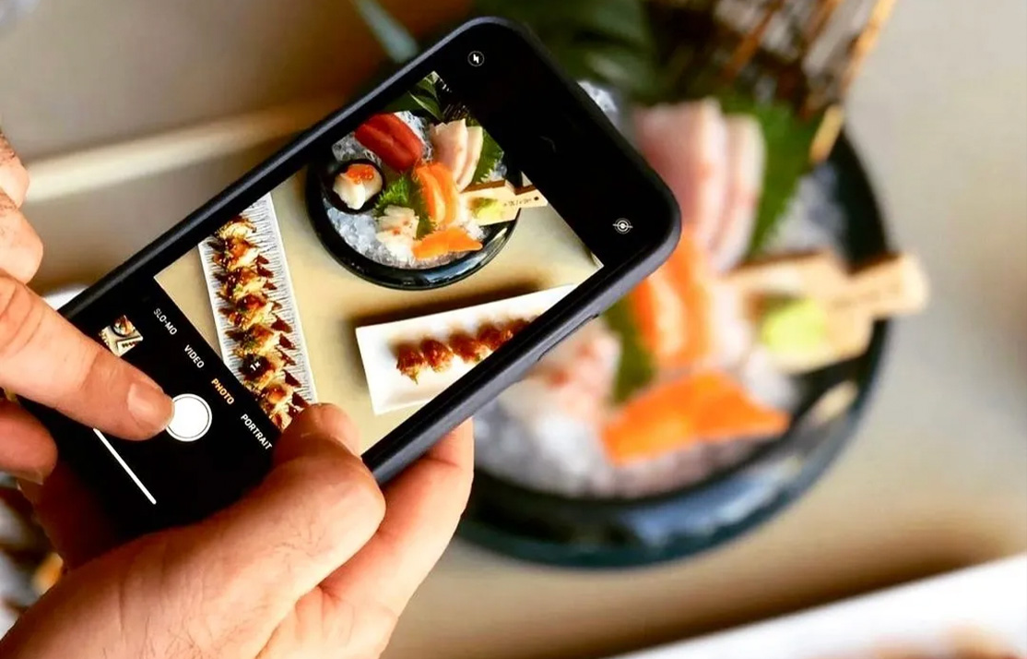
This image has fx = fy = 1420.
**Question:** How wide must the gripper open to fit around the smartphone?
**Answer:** 78 mm

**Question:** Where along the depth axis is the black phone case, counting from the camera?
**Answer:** 330 mm

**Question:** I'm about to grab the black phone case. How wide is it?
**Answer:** 89 mm

